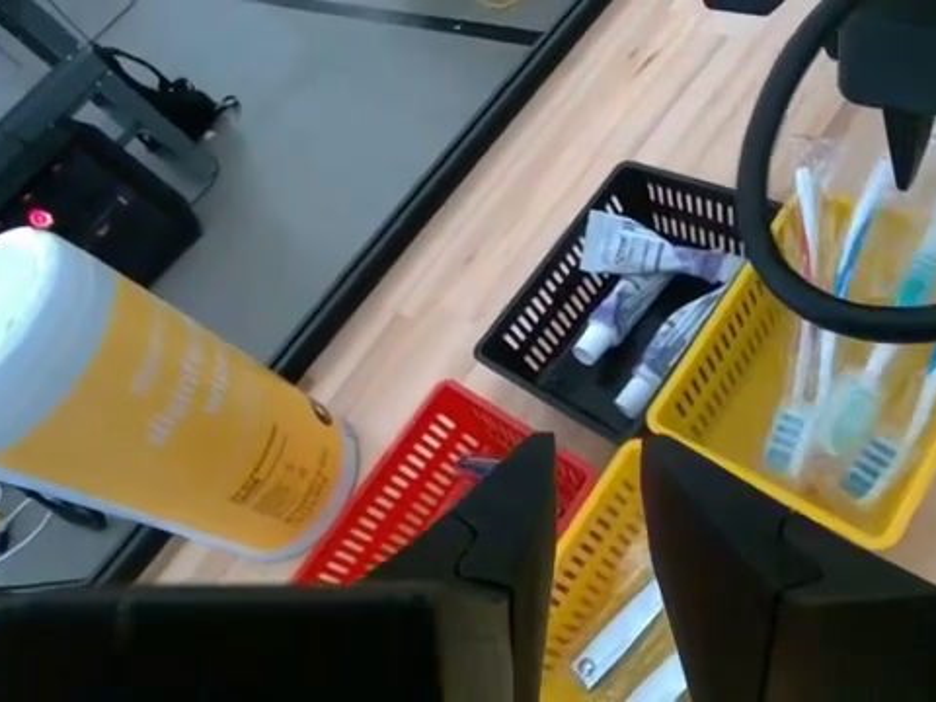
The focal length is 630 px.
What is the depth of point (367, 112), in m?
2.242
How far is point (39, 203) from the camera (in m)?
1.941
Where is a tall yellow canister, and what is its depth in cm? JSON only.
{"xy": [129, 398], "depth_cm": 28.2}
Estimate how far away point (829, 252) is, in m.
0.303
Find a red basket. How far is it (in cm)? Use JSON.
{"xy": [402, 496], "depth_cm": 35.8}
